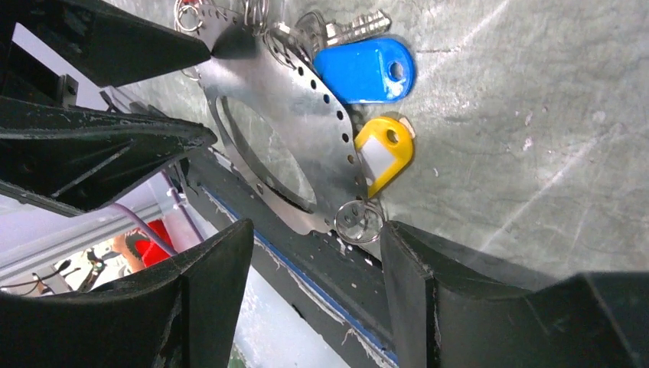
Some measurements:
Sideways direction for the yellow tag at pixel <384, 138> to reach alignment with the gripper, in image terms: left.
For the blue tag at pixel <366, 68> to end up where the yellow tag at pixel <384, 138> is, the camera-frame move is 8 millimeters to the right, 24 millimeters down and 8 millimeters forward.
